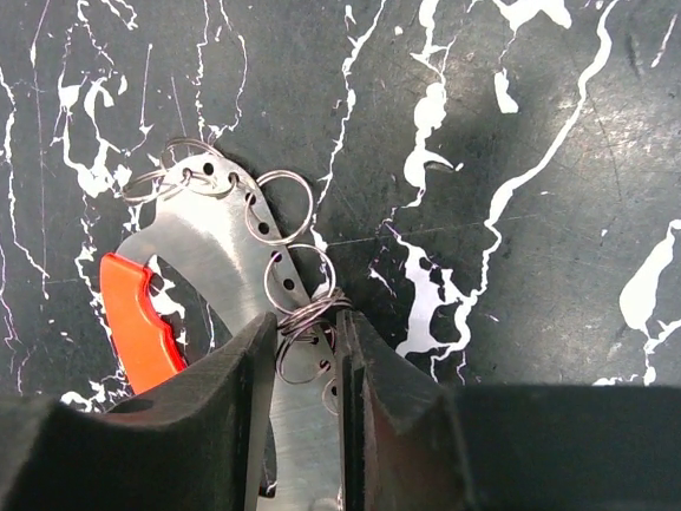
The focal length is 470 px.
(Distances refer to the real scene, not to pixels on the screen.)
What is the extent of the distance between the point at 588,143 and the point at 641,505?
11.1 centimetres

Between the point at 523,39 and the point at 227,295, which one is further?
the point at 227,295

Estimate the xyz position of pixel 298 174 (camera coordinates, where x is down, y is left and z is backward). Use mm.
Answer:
(-25, 13, -146)

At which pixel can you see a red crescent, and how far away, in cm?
[136, 322], 17.5 cm

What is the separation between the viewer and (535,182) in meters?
0.127

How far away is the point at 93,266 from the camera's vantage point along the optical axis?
17.9 centimetres

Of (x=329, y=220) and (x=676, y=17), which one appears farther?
(x=329, y=220)

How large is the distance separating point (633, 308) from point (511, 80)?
0.229 ft

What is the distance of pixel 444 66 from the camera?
126mm

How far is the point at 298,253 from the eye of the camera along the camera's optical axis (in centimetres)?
15.2

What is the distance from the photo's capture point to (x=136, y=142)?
0.160 m

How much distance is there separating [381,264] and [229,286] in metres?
0.055

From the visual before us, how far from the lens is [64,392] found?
0.203 m

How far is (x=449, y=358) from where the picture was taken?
5.74 inches

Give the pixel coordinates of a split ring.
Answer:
[308, 315]

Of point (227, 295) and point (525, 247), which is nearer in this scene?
point (525, 247)

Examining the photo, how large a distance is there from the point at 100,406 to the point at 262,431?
0.121m

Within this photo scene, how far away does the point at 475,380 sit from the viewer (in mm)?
145

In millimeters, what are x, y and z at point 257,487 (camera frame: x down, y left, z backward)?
(55, 19, -107)
